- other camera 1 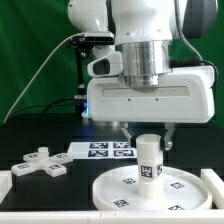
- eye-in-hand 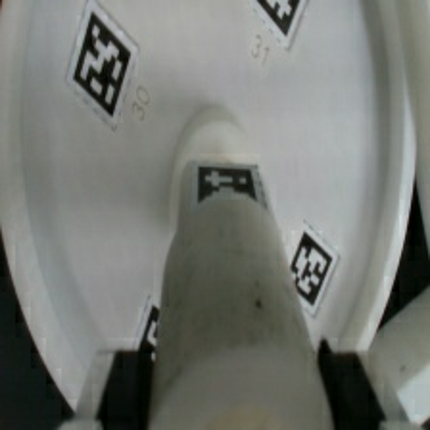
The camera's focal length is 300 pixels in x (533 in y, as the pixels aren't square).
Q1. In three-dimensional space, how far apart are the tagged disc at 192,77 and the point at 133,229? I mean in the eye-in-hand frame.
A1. 5.5 cm

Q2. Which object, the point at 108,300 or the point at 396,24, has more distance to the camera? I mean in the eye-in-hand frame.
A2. The point at 108,300

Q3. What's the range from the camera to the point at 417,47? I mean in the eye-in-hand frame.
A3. 14.1 cm

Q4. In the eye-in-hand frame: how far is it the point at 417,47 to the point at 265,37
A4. 7.0 cm

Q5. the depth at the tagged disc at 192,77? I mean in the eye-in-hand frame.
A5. 15.1 cm

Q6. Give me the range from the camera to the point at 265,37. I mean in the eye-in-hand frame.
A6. 15.0 cm

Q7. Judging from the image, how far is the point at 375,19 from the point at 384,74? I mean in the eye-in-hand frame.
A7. 1.6 cm

